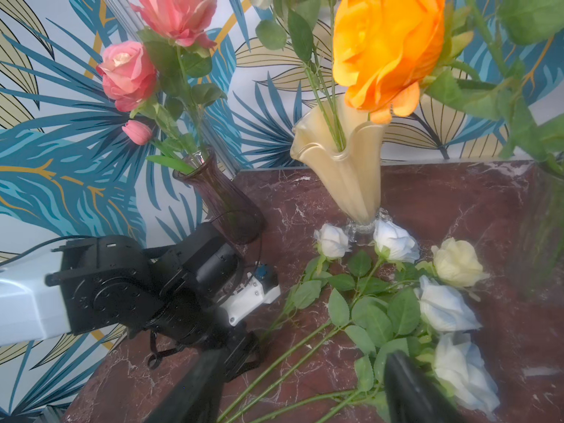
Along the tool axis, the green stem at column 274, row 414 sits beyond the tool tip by 14.5 cm.
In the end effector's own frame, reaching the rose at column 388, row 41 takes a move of 4.2 cm to the right, 10.6 cm up and 8.6 cm forward.
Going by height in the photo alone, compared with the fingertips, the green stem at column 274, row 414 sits lower.
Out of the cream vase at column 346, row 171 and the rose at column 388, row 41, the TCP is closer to the rose.
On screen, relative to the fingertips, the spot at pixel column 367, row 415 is lower.
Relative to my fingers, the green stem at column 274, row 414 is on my left.
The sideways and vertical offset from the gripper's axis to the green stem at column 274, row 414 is 4.1 cm to the left and 31.1 cm down.
